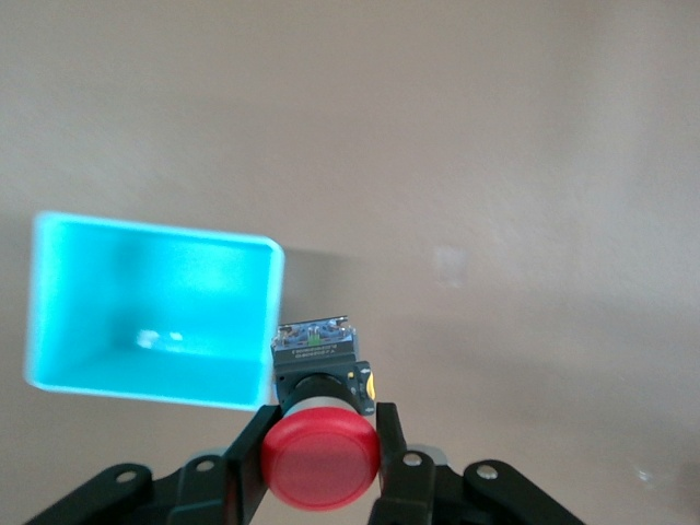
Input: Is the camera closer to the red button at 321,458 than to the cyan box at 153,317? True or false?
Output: true
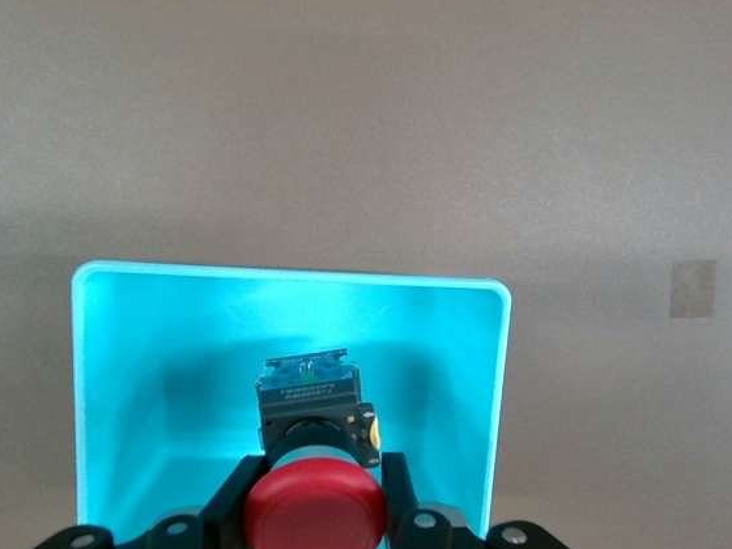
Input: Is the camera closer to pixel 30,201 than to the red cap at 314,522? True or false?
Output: false
